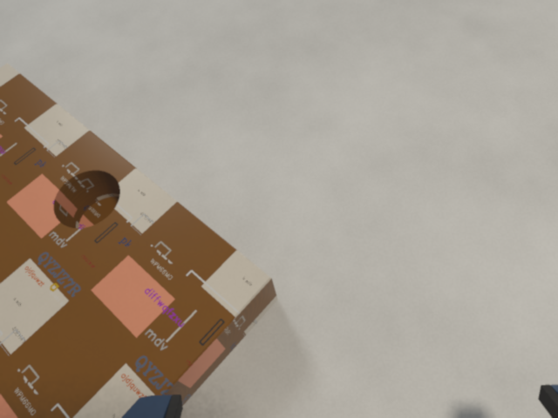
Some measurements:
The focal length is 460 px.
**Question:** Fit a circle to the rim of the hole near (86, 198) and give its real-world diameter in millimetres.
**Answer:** 26

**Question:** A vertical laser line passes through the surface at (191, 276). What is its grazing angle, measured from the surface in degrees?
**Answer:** 90

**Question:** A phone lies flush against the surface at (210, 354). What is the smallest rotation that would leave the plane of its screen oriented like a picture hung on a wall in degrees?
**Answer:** 0

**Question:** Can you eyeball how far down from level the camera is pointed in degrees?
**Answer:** 60

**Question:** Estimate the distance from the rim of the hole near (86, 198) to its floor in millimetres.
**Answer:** 20

